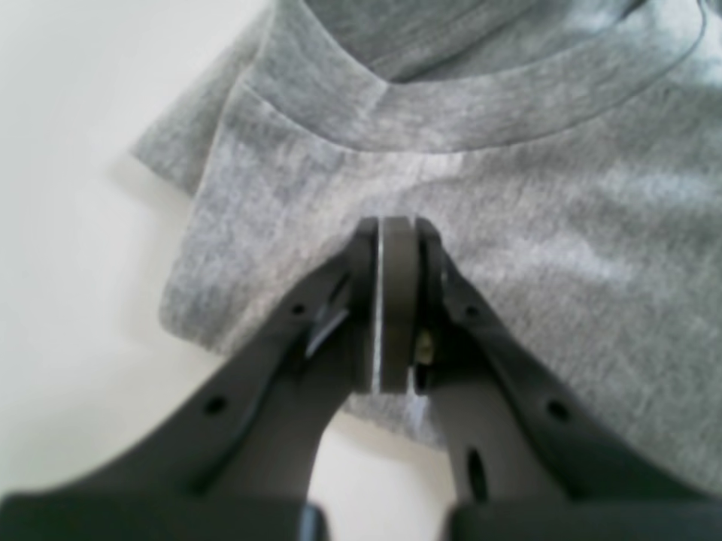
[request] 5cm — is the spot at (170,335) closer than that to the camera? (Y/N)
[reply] N
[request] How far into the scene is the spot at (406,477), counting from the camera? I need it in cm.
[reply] approximately 14cm
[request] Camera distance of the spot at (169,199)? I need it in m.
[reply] approximately 0.14m
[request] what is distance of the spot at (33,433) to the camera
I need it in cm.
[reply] approximately 13cm
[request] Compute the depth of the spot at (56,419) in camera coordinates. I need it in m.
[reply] approximately 0.13m
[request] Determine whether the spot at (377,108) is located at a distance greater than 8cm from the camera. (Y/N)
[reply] Y
